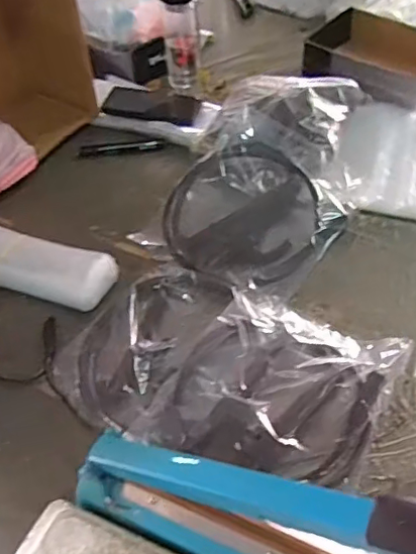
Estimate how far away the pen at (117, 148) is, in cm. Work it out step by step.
Opposite edges: (78, 152), (164, 145)
Actual span across the line of sight ≈ 14.4 cm
Apparent span = sqrt((164 - 78)^2 + (152 - 145)^2) = 86 px
Focal length ≈ 570 px
Depth = focal length * actual span / apparent span = 570 * 14.4 / 86 = 95.4 cm
